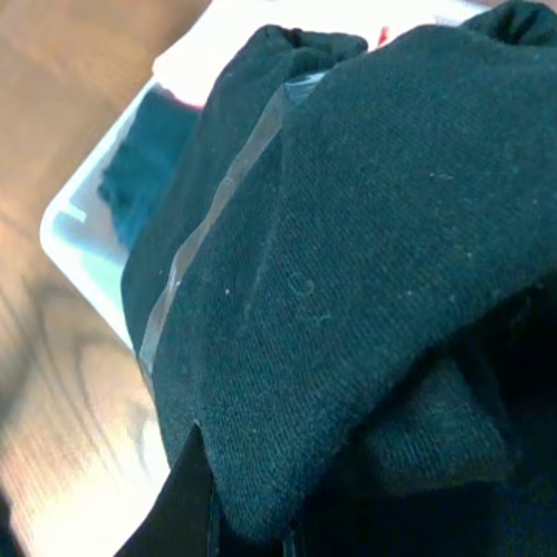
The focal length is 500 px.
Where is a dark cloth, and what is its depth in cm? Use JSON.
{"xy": [138, 172], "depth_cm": 35.1}
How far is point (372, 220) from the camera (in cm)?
7.9
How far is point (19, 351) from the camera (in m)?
0.535
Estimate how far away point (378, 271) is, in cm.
7.5
